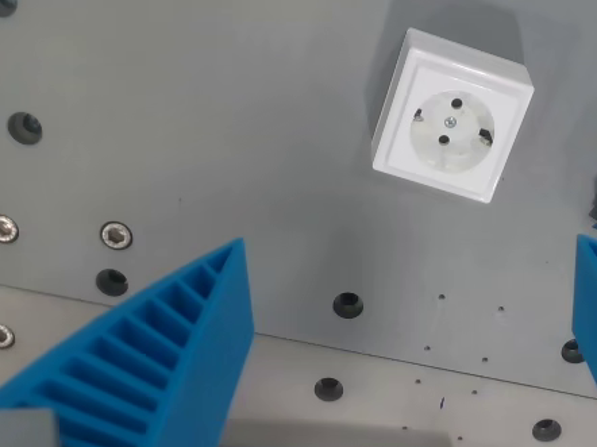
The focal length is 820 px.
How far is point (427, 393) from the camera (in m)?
0.507
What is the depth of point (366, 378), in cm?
50.3
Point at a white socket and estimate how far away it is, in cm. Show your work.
Location: (457, 100)
Opposite edges: (429, 184), (474, 50)
Span in pixels = sqrt((474 - 429)^2 + (184 - 50)^2) = 141 px
Physical span: about 6.9 cm
Distance from the camera = focal length * physical span / span in pixels = 820 * 6.9 / 141 = 40.1 cm
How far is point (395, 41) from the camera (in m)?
0.413
